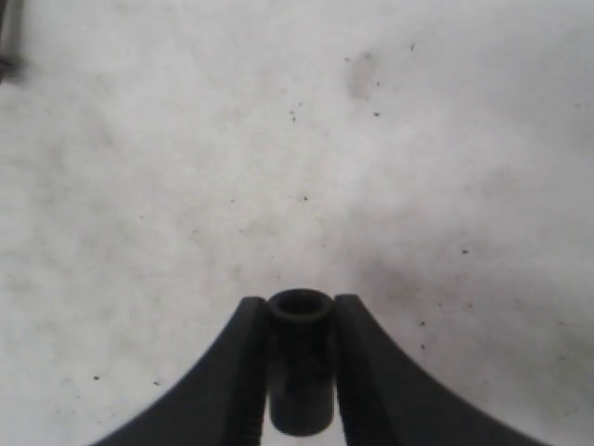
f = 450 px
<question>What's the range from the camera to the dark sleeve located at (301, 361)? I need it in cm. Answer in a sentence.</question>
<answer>The dark sleeve located at (301, 361) sits 10.9 centimetres from the camera.</answer>
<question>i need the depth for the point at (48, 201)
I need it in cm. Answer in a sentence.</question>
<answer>From where the picture was taken, the point at (48, 201) is about 18.4 centimetres away.</answer>
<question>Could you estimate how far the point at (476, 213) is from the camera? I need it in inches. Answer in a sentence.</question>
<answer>The point at (476, 213) lies at roughly 5.5 inches from the camera.</answer>
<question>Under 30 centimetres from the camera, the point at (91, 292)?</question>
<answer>yes</answer>
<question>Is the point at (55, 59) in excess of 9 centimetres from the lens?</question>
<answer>yes</answer>
